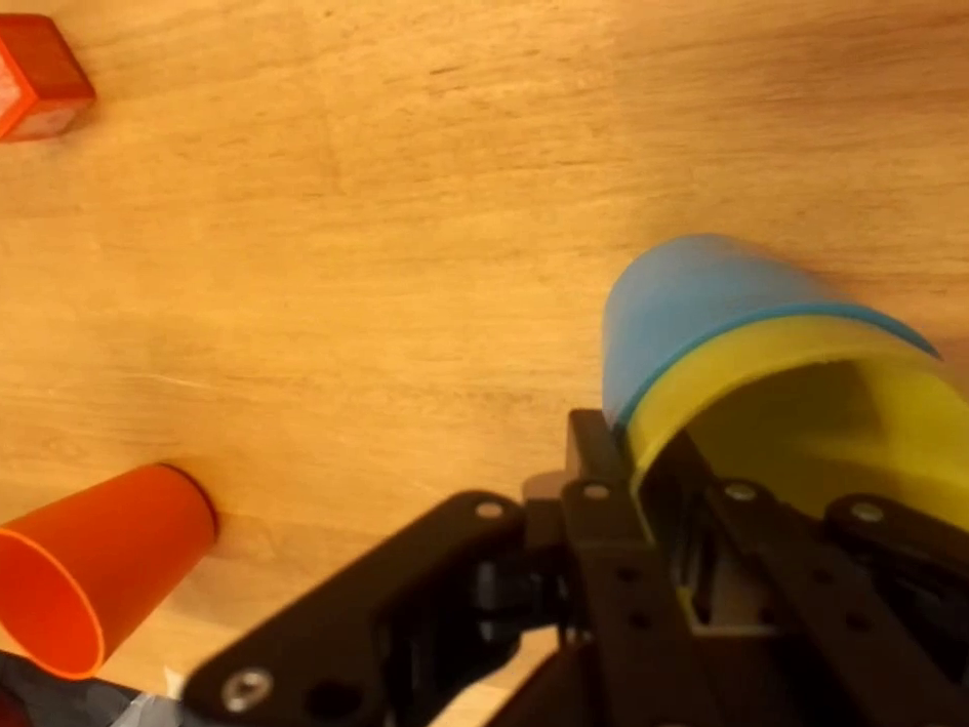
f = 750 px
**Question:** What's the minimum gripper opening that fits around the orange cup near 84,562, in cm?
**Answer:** For the orange cup near 84,562, the width is 6.6 centimetres.

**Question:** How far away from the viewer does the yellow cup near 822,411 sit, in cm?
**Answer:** Looking through the camera, the yellow cup near 822,411 is about 18.1 centimetres away.

